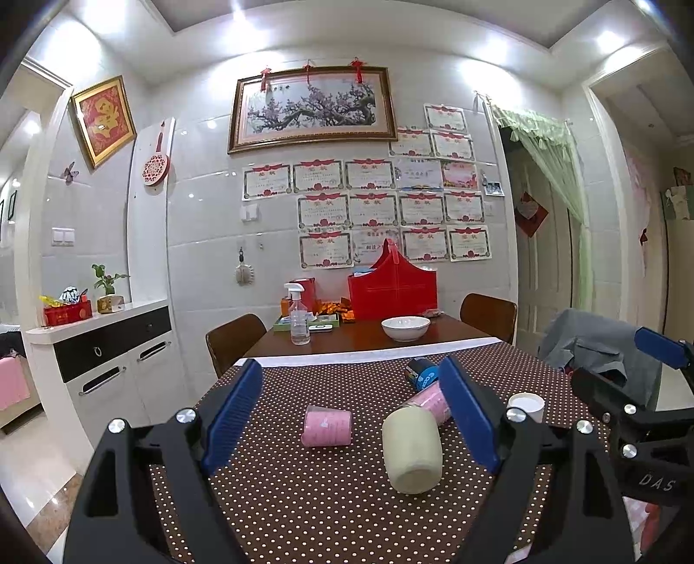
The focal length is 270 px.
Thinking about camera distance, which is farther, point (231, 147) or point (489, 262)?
point (489, 262)

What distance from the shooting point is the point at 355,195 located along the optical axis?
137.7 cm

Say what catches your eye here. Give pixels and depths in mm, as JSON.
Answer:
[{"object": "pale green cup", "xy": [412, 451], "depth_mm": 260}, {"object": "pink cup", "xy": [326, 427], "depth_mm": 353}]

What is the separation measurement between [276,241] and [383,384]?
104.0cm

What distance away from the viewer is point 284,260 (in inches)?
54.87

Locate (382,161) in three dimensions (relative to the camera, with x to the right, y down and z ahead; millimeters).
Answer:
(187, -720, 1362)

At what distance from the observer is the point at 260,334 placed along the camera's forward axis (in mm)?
1142

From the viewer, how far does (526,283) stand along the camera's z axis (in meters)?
2.135

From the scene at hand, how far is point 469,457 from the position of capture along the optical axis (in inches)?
11.82

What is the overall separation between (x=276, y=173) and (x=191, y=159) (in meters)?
0.592

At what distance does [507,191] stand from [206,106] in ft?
6.684

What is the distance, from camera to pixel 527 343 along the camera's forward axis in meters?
2.166

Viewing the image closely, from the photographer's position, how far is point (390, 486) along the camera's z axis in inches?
10.75

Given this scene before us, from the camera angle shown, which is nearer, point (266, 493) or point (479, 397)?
point (479, 397)

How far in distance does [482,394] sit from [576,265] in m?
2.395

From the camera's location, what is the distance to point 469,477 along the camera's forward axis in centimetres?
26.1

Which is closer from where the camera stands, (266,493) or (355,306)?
(266,493)

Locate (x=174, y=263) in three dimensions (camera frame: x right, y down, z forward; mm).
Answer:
(-1049, -167, 1357)
